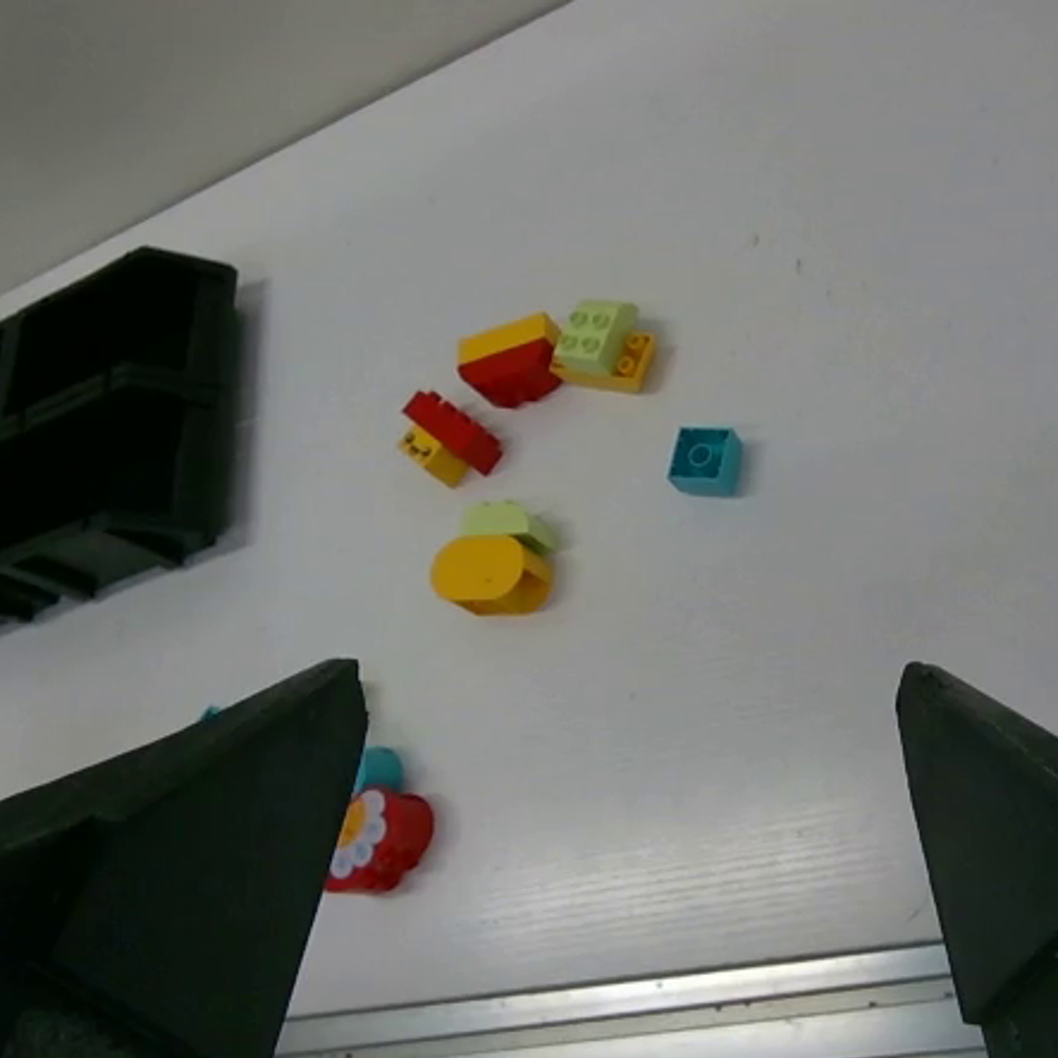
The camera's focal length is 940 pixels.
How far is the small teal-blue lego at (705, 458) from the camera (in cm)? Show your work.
Physical size ~ 3.8 cm
Edge pixels: (705, 428), (705, 495)
Size in the image = 495 - 428 = 67 px
Distance from the camera = focal length * physical size / size in the image = 940 * 3.8 / 67 = 53.3 cm
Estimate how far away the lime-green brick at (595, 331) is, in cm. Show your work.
Physical size ~ 4.3 cm
Edge pixels: (579, 370), (609, 302)
Size in the image = sqrt((609 - 579)**2 + (370 - 302)**2) = 74 px
Distance from the camera = focal length * physical size / size in the image = 940 * 4.3 / 74 = 54.6 cm
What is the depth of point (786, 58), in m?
0.611
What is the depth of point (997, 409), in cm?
47.0
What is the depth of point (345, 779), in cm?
14.3
